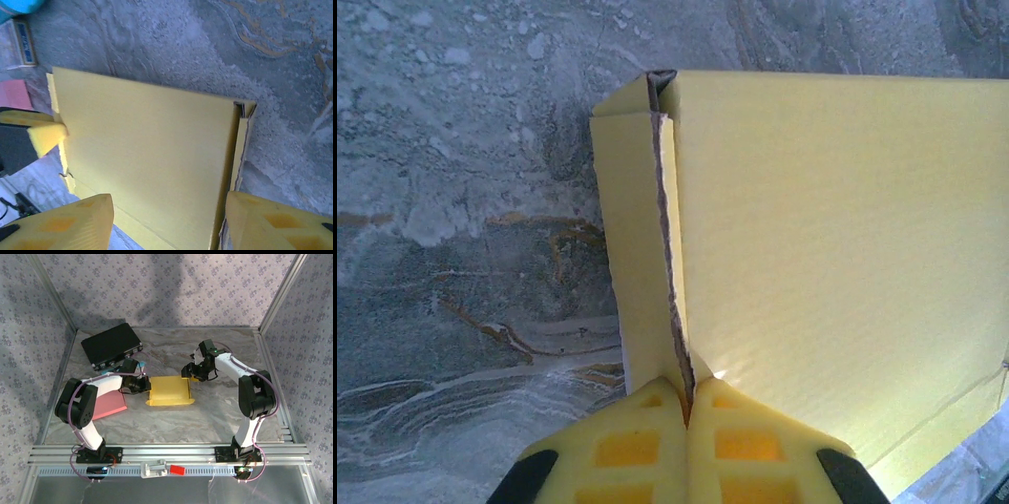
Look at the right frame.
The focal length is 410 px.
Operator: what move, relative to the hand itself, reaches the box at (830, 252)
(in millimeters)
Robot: right 38; up 26; forward 27
